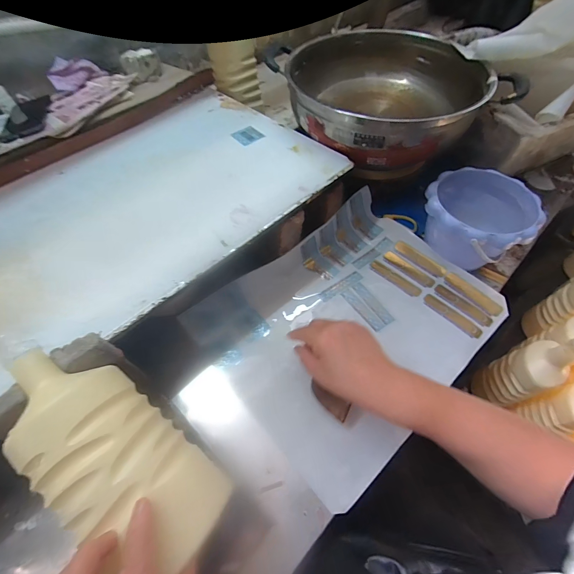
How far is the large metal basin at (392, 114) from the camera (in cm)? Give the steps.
Edges: (288, 87), (529, 87)
Physical size ~ 43.0 cm
Size in the image = 529 - 288 = 241 px
Focal length ~ 310 px
Depth = focal length * physical size / size in the image = 310 * 43.0 / 241 = 55.3 cm
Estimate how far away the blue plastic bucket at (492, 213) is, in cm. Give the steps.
Edges: (426, 219), (546, 219)
Physical size ~ 19.9 cm
Size in the image = 546 - 426 = 120 px
Depth = focal length * physical size / size in the image = 310 * 19.9 / 120 = 51.4 cm
